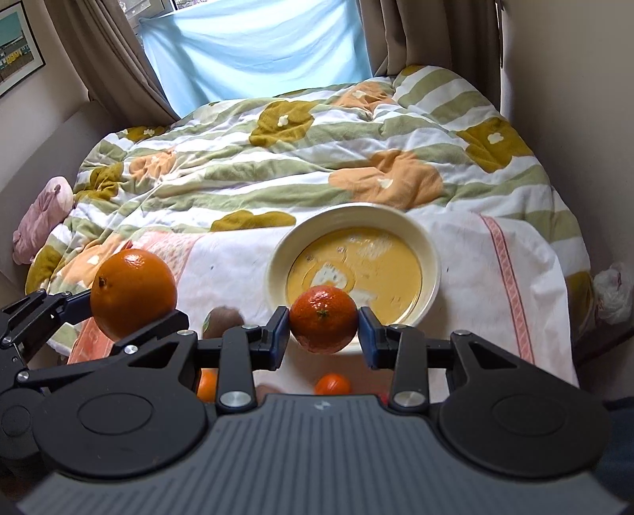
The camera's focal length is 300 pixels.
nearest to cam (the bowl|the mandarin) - the mandarin
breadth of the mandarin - 3.3 cm
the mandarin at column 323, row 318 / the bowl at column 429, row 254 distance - 22.2 cm
